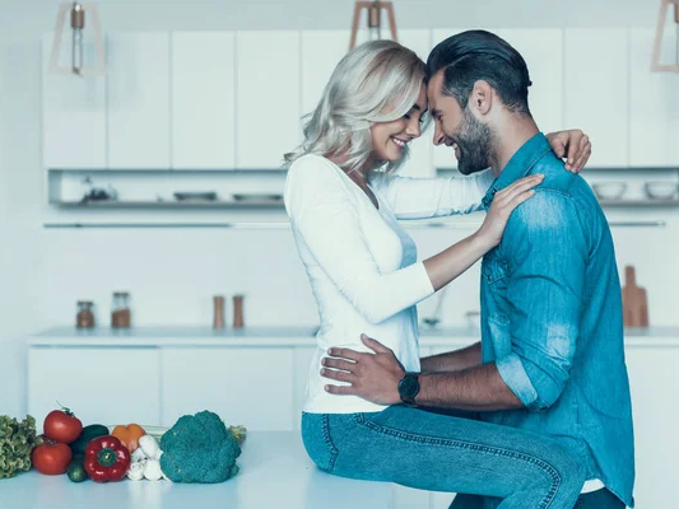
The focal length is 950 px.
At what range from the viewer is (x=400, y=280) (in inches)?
82.3

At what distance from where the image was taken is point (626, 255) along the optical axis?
5.20m

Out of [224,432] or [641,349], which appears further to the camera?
[641,349]

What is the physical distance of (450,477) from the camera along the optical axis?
2098 millimetres

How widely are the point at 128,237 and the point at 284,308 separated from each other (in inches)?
38.0

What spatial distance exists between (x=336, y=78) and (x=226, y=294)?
123 inches

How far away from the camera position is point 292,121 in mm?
4911

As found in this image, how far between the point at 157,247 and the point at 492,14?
2.24 metres

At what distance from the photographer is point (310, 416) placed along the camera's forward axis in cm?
221

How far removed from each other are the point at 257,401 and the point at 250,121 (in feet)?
4.71

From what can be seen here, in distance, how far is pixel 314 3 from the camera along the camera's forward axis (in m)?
5.20

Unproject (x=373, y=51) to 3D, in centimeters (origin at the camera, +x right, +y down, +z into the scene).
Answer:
(8, -49, 232)

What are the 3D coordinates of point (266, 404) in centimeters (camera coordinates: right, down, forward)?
(-36, 74, 473)

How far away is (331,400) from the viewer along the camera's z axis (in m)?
2.18

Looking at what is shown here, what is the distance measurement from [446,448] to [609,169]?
344 centimetres

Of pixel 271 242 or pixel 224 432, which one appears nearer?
pixel 224 432

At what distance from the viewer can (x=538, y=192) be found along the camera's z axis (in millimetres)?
2076

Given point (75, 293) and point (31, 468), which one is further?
point (75, 293)

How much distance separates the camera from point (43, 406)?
189 inches

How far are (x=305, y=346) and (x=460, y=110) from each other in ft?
8.55

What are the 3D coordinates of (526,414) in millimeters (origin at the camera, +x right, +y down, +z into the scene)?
(436, 372, 2211)
